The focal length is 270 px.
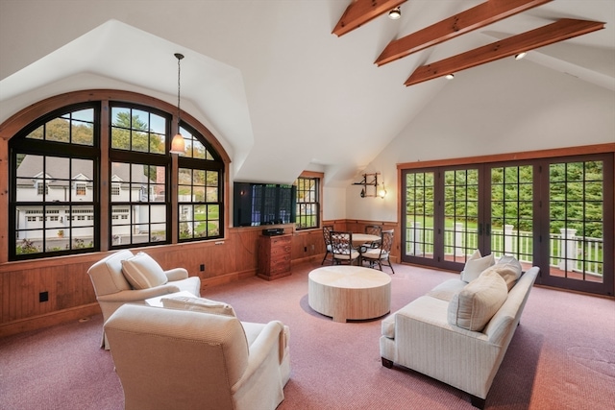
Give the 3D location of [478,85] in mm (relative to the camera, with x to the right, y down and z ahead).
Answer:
(3367, -2352, 5312)

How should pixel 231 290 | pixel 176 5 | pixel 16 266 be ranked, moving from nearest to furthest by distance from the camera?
pixel 176 5 < pixel 16 266 < pixel 231 290

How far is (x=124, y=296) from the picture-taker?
8.70ft

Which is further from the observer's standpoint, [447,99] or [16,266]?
[447,99]

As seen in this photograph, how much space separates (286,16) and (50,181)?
3494 mm

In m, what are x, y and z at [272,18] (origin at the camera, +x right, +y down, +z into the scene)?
(-0.38, -2.02, 2.91)

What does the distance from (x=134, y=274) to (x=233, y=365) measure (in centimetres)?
201

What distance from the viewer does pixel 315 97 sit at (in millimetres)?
4203

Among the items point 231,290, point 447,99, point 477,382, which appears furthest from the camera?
point 447,99

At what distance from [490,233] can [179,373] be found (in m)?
5.78

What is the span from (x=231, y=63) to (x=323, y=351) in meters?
3.33

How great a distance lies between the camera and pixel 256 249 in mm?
5453

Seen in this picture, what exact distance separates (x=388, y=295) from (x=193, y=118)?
4.09 m

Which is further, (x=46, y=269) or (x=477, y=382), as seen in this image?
(x=46, y=269)

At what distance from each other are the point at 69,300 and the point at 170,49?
10.9 feet

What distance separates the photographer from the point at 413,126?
6223mm

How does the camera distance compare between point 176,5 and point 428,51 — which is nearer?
point 176,5

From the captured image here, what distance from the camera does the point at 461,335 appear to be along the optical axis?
204cm

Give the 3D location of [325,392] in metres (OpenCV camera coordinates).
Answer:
(0.14, 1.48, 2.13)

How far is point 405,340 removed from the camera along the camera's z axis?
7.61 ft

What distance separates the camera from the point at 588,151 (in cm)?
429

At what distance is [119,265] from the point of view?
2848 millimetres

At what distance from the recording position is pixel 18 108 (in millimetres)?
3035
